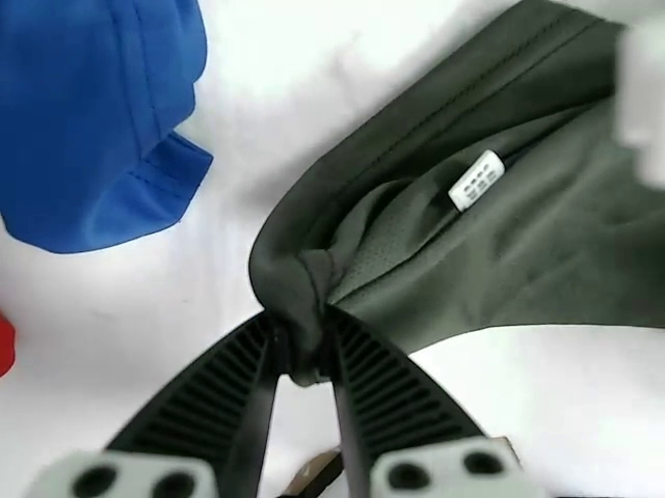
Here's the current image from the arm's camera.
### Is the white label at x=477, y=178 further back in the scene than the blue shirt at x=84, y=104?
yes

